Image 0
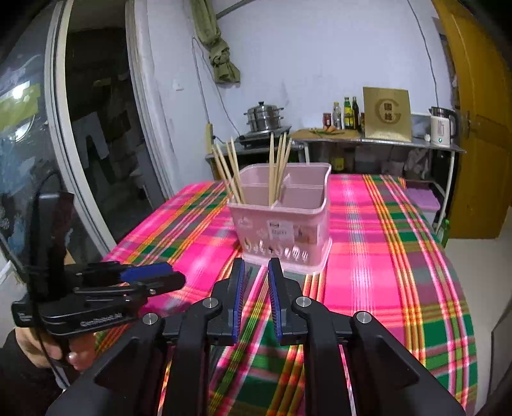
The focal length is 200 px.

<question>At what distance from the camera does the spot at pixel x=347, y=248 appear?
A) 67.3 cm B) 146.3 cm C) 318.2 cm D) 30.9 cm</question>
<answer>D)</answer>
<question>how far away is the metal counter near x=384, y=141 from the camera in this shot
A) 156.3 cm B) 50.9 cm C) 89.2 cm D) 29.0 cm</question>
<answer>C)</answer>
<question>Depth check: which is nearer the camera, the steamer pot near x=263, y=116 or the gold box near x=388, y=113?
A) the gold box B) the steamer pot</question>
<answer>A)</answer>
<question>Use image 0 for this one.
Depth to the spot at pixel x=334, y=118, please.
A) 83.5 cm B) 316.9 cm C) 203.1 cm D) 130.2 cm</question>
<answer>D)</answer>
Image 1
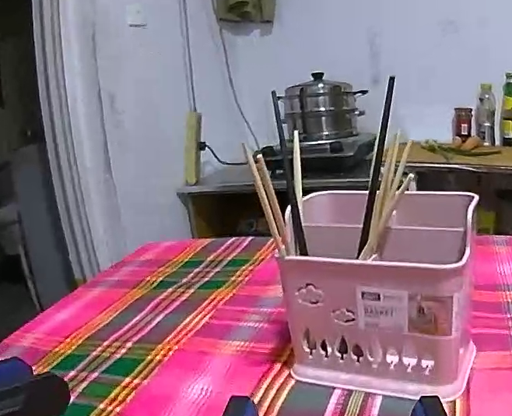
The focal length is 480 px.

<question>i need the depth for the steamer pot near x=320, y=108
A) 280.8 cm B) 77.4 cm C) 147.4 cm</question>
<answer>C)</answer>
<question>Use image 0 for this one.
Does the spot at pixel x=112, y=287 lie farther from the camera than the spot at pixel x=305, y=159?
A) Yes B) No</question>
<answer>B)</answer>
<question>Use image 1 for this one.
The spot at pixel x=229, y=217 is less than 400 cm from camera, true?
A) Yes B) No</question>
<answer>A)</answer>
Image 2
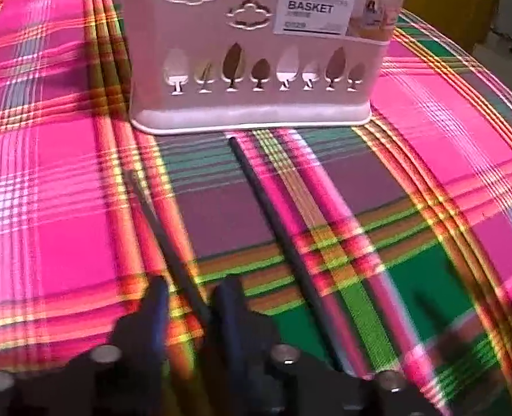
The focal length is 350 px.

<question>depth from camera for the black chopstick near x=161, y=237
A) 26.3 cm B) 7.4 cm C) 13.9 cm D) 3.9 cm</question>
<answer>C)</answer>
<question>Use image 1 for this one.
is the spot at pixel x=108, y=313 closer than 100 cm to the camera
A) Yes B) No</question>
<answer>A)</answer>
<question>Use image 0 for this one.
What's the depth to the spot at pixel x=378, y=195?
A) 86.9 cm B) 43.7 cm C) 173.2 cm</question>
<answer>B)</answer>
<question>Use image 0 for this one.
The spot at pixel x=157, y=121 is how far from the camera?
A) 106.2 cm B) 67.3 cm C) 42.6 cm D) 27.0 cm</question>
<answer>A)</answer>
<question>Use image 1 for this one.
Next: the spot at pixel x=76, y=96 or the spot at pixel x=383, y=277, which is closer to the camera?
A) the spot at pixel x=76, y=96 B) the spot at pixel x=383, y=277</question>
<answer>B)</answer>
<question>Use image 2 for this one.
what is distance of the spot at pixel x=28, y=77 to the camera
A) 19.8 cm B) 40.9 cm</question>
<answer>A)</answer>
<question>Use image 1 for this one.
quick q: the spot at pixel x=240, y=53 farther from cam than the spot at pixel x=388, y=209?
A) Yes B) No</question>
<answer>A)</answer>
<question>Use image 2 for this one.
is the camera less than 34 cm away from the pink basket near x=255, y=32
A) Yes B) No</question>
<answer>A)</answer>
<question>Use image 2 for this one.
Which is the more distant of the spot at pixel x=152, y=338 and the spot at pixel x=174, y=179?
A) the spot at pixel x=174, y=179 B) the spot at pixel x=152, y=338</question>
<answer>A)</answer>
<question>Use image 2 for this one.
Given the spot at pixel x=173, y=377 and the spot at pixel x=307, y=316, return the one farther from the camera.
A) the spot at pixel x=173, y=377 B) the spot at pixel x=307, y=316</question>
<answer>B)</answer>
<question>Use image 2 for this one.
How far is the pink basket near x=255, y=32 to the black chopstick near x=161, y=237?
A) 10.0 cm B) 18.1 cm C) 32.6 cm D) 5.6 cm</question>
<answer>A)</answer>
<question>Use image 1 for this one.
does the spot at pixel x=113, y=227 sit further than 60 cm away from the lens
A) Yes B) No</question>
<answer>A)</answer>
